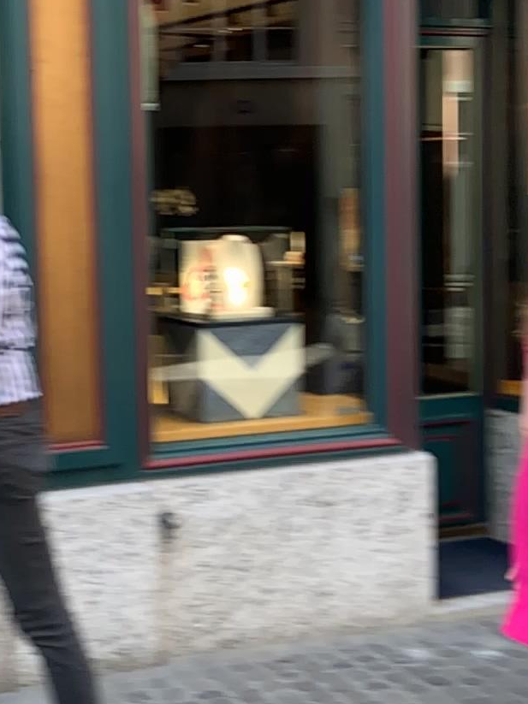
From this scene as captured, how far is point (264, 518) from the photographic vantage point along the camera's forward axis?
16.1ft

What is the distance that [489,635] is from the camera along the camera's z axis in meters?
5.04

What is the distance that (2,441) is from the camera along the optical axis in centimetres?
317

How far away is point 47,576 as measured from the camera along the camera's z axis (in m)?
3.34

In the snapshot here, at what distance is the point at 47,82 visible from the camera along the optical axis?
438 centimetres

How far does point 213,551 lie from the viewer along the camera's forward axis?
481 cm

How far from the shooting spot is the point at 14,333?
3.14 m
